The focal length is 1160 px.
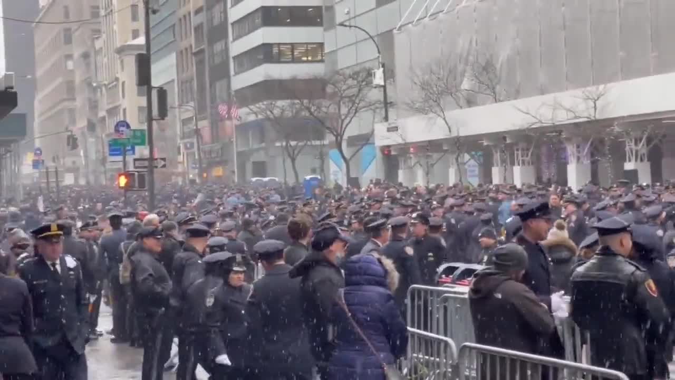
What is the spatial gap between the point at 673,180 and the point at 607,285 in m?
29.1

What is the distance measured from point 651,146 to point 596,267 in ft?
103

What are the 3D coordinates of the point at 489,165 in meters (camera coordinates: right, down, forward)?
(7.55, -1.19, 57.38)

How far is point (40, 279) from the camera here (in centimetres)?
959

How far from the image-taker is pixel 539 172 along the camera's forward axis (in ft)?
158

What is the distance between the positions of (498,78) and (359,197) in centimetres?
2073

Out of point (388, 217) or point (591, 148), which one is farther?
point (591, 148)

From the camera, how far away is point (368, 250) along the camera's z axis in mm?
10609

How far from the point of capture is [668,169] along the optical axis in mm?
44406

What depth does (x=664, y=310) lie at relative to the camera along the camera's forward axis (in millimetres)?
7727

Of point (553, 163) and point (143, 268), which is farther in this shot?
point (553, 163)

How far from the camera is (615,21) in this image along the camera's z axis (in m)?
43.2

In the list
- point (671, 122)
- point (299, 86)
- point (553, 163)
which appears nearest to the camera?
point (671, 122)

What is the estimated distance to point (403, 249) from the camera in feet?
42.4

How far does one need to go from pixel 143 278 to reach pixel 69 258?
6.26 ft

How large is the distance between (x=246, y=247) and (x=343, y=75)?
49376 mm

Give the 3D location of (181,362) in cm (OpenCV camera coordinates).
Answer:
(-151, 167, 1117)

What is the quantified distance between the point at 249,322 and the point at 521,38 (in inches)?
1648

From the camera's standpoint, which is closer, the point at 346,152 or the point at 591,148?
the point at 591,148

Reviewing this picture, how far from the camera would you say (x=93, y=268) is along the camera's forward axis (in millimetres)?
16141

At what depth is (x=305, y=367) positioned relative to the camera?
8664mm

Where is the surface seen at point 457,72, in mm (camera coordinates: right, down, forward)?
(5599, -5477, 53688)

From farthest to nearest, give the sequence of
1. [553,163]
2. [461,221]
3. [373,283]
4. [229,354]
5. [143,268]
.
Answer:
[553,163], [461,221], [143,268], [229,354], [373,283]
